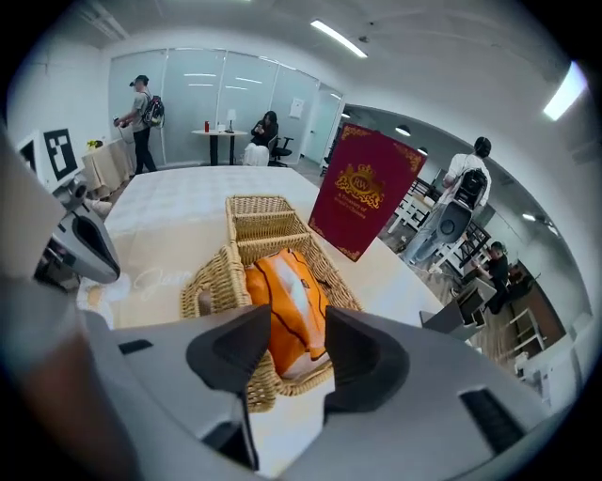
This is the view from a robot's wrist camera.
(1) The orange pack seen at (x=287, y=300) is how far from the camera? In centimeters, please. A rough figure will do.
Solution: 13
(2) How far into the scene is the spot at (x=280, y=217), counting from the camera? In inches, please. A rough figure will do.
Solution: 10
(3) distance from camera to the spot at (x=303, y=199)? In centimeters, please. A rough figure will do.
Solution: 51
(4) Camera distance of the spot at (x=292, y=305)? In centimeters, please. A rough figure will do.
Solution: 13
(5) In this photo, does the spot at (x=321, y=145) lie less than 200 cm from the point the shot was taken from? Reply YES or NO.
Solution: NO
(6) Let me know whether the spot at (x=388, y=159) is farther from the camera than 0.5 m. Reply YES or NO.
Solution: NO
